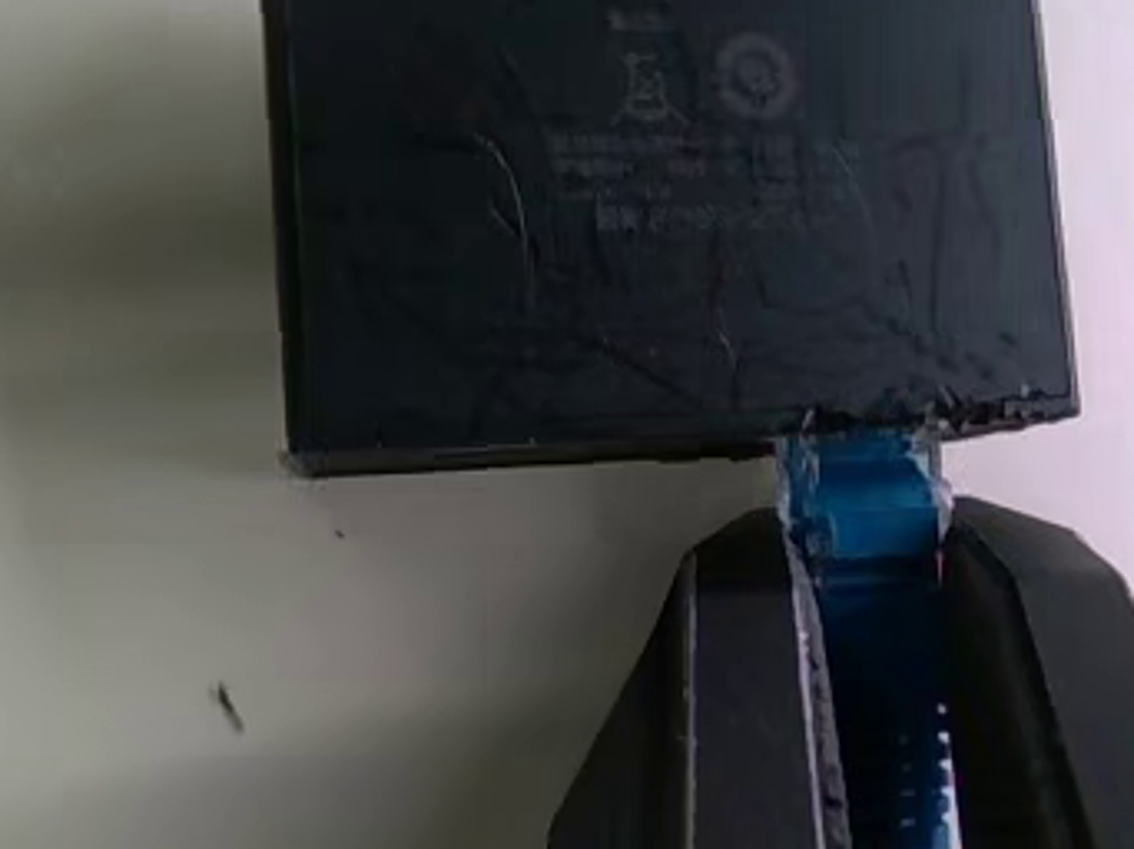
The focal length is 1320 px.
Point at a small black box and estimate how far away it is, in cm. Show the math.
Location: (668, 157)
Opposite edges: (273, 125), (1042, 88)
Apparent size = √((1042 - 273)² + (125 - 88)²) = 770 px
True size ≈ 5.4 cm
Depth = focal length · true size / apparent size = 1320 · 5.4 / 770 = 9.3 cm
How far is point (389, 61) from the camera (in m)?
0.085
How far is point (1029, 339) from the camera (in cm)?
9.3
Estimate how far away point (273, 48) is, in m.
0.083
